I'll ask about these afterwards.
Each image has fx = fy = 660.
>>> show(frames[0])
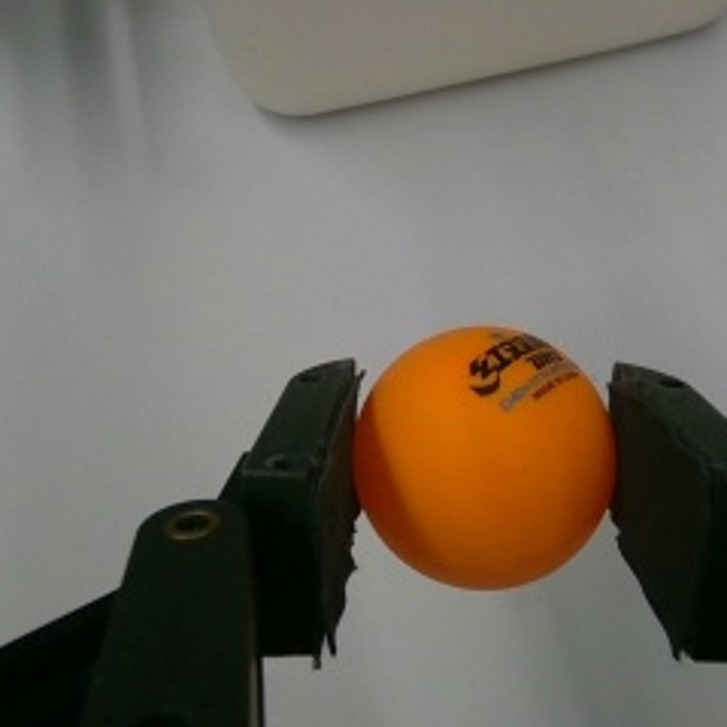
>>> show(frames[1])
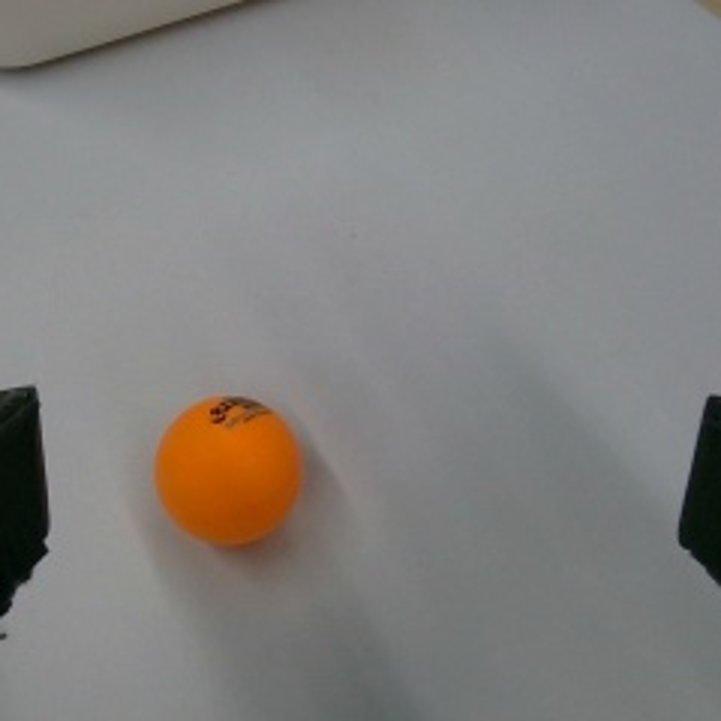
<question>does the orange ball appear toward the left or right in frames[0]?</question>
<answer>Right</answer>
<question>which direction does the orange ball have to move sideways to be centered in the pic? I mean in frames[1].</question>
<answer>Right</answer>
